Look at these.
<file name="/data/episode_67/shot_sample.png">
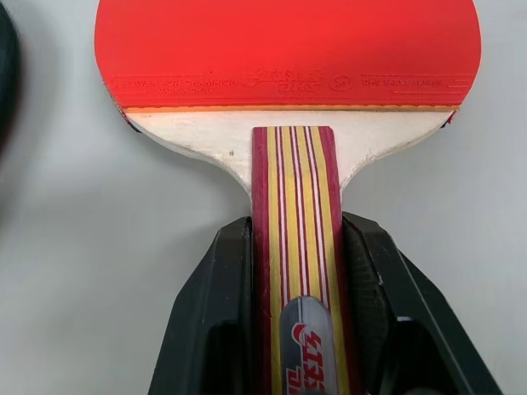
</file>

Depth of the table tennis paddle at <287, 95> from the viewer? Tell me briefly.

Roughly 10.8 cm from the viewpoint.

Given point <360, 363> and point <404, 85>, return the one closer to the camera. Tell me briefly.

Point <360, 363> is closer.

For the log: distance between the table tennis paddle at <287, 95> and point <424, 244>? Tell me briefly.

Best guess: 6.9 cm.

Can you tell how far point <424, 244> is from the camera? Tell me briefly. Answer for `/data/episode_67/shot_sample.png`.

It's about 11.6 cm away.

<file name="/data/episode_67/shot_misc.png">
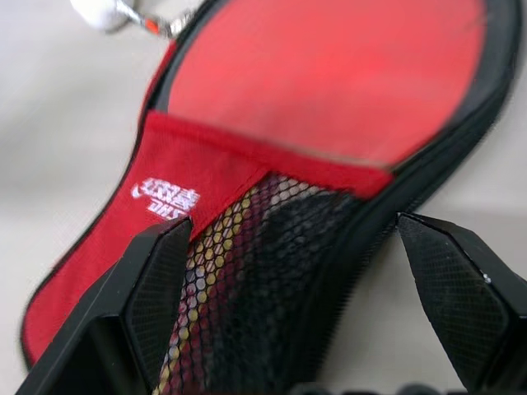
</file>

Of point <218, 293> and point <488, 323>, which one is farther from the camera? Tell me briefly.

Point <218, 293> is farther.

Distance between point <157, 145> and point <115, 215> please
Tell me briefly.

roughly 3.8 cm

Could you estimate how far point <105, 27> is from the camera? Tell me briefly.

Roughly 26.6 cm.

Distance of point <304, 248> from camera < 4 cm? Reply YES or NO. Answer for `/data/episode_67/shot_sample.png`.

NO

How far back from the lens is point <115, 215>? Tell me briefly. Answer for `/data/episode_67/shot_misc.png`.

The camera is 14.8 cm from point <115, 215>.

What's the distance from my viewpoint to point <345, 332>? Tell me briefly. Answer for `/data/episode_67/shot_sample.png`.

Roughly 7.3 cm from the viewpoint.

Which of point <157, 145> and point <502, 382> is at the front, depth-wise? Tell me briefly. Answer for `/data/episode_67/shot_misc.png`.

It looks like point <502, 382> is nearer.

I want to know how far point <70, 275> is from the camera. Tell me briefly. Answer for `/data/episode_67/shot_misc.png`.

Close to 14.9 cm.

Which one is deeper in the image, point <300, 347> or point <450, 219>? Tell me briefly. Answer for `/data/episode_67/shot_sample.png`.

Point <450, 219>, I'd say.

